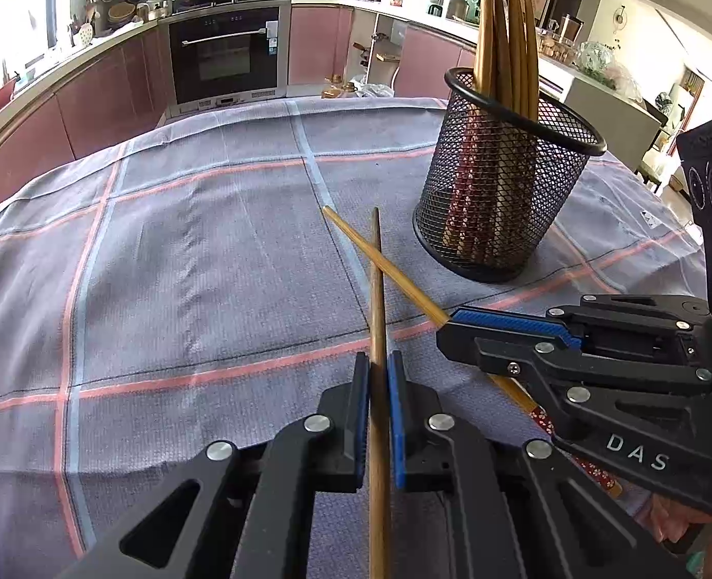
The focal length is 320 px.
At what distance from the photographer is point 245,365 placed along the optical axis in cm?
12.2

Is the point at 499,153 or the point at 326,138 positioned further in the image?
the point at 326,138

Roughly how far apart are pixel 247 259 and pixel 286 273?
2.3cm

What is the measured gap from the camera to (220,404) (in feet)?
0.363

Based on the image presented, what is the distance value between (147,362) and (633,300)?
220mm

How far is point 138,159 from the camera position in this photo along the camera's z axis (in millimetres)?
198

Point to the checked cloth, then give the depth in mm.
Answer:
(179, 267), 146 mm

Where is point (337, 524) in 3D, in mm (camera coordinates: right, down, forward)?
(-8, 83, 89)

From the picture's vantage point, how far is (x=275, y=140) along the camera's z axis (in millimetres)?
220

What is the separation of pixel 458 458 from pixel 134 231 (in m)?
0.198

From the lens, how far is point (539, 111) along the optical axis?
13.4cm

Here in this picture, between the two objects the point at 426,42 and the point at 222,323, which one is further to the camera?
the point at 426,42

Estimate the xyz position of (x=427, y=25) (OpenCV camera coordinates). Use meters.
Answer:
(0.230, -0.897, 0.779)

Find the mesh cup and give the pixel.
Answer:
(503,190)

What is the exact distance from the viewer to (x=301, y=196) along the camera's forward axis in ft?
0.611

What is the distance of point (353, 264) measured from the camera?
0.521 ft

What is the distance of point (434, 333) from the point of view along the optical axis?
0.139m

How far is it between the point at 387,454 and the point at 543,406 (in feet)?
0.181

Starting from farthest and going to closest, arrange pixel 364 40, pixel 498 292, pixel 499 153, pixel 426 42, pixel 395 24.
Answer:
pixel 364 40, pixel 395 24, pixel 426 42, pixel 498 292, pixel 499 153

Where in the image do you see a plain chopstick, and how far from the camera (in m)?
(378, 308), 0.135 m
